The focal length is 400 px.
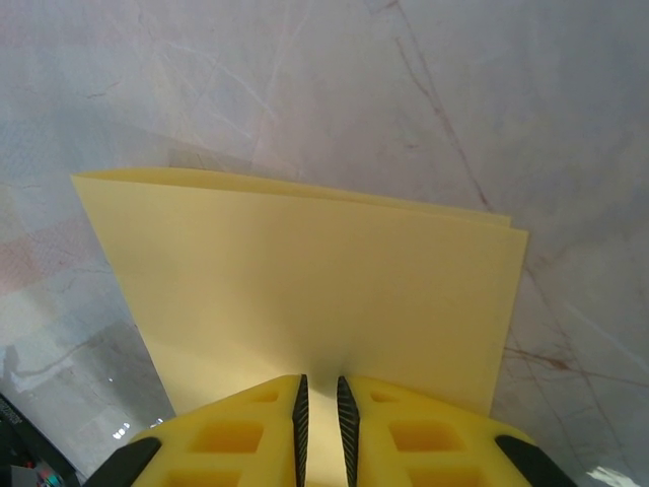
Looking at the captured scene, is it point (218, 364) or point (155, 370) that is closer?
point (218, 364)

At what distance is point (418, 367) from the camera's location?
7.6cm

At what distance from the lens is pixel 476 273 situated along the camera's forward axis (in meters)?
0.062

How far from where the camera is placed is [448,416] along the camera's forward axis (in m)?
0.069

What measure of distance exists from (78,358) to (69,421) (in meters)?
0.106

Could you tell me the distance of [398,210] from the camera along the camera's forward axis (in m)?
0.064

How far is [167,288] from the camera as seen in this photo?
4.47 inches

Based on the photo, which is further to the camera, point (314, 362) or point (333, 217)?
point (314, 362)

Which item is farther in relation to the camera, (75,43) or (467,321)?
(75,43)

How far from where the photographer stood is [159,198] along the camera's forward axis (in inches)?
3.78

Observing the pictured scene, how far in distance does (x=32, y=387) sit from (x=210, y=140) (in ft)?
1.004

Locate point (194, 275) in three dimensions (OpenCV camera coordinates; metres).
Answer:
(-0.032, 0.008, 0.103)

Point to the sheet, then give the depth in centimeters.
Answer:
(303,285), 8.3 centimeters

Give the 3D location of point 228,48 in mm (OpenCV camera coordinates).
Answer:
(-16, -35, 71)

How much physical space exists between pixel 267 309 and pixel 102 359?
12.7 cm

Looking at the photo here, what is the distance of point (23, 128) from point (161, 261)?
72 millimetres

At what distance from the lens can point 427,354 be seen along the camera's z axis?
7.3 centimetres

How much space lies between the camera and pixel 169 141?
9.1 cm
